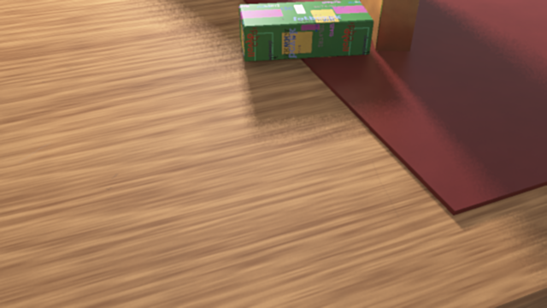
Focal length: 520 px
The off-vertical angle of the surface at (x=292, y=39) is 0°.
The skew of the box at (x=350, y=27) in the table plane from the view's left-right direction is 8°.
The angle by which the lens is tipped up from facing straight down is 53°.
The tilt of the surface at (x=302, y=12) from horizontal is 0°.
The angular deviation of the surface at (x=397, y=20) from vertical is 0°.
